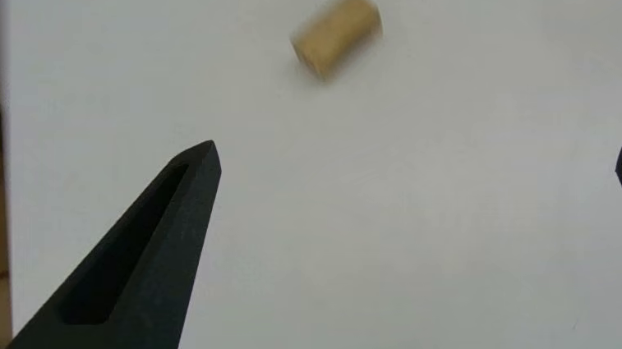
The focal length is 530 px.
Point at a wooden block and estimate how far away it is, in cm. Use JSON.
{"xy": [344, 25], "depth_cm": 36.8}
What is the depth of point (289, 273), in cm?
35.6
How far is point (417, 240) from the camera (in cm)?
35.8
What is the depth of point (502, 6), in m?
0.401
